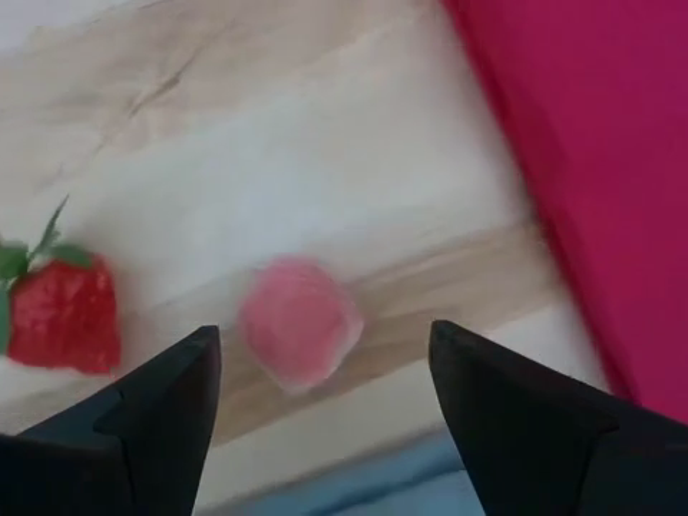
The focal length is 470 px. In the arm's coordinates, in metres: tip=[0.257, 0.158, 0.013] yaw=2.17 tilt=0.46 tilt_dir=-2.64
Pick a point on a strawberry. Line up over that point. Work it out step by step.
Strawberry: at (63, 311)
Spot straight below the gripper: (315, 339)
Error right in the image ≈ -0.062 m
Error up in the image ≈ 0.007 m
Image right, in the arm's axes = (cos(yaw), sin(yaw)) = (cos(2.17), sin(2.17)) = (-0.564, 0.826)
Image up, in the arm's axes = (-sin(yaw), cos(yaw)) = (-0.826, -0.564)
Move = error right × image right + error up × image up = -0.062 × (-0.564, 0.826) + 0.007 × (-0.826, -0.564) = (0.029, -0.055) m
New position = tip + move = (0.257, 0.158) + (0.029, -0.055) = (0.286, 0.103) m
Distance to move = √(0.029² + (-0.055)²) = 0.062 m
Lined up to begin with (within 0.02 m)? 0.062 ≥ 0.02, so no
